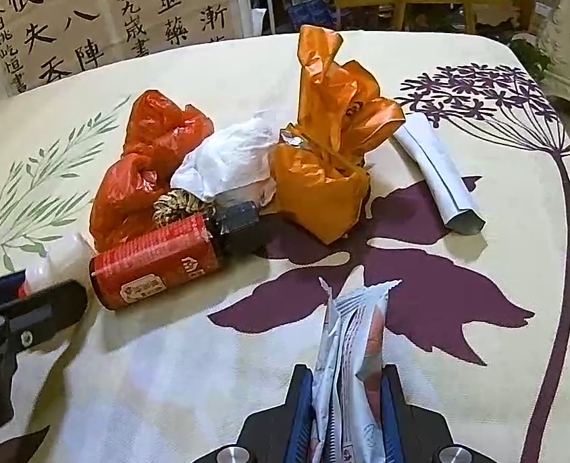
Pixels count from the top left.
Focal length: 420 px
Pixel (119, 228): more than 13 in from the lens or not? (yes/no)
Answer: No
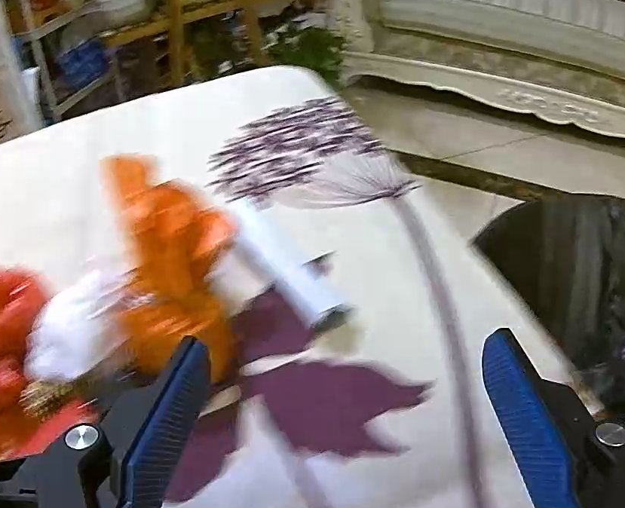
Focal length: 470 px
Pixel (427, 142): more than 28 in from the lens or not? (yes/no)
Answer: Yes
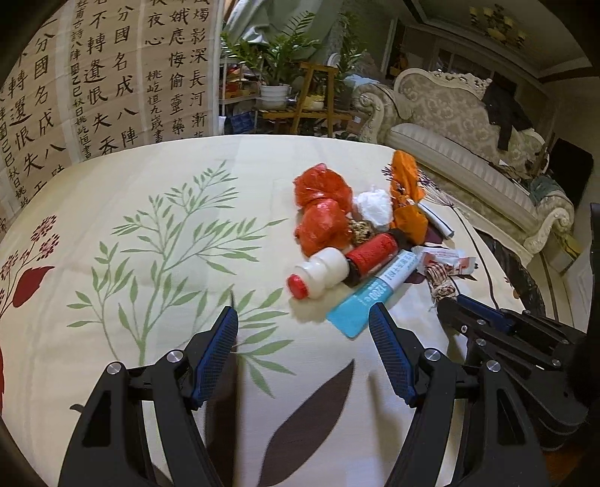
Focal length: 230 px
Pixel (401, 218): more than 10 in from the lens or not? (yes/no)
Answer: No
